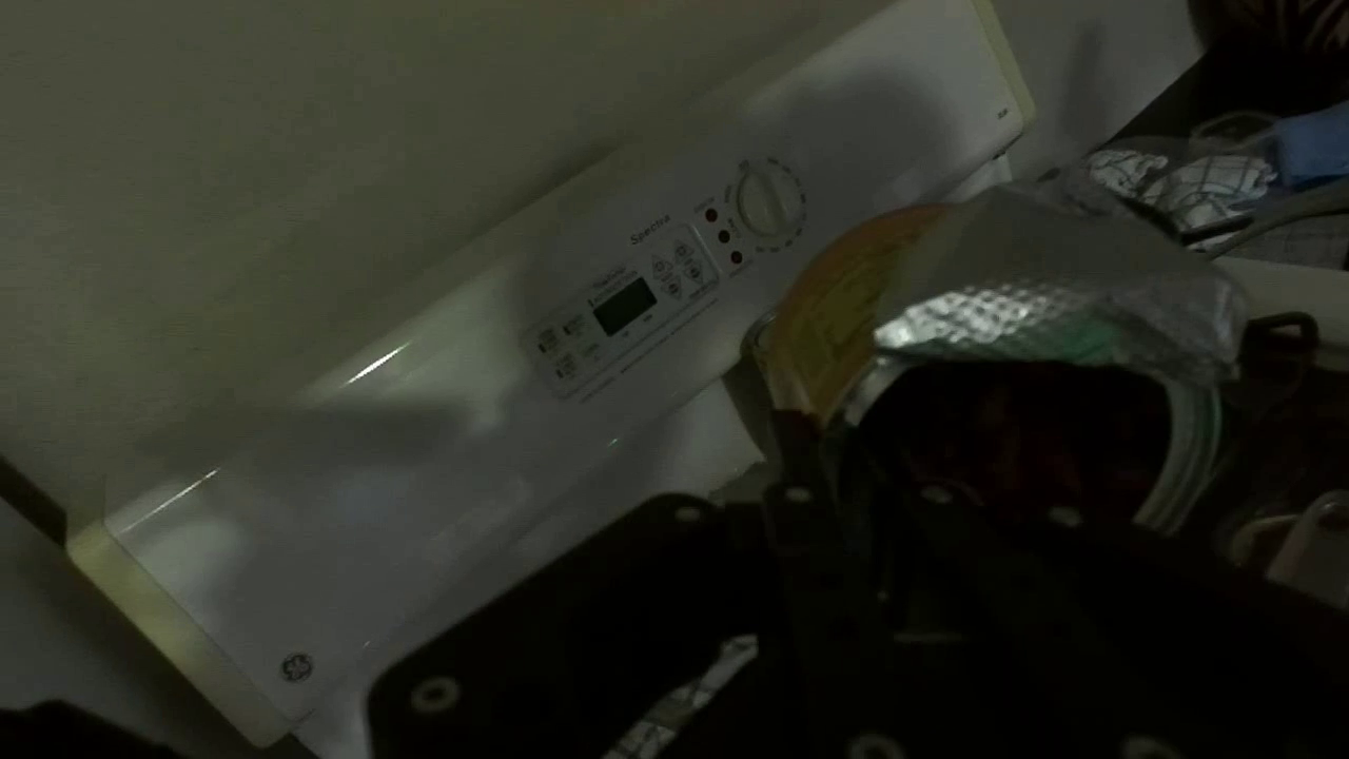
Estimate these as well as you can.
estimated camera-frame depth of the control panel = 0.528 m
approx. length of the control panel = 0.148 m
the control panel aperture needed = 0.057 m
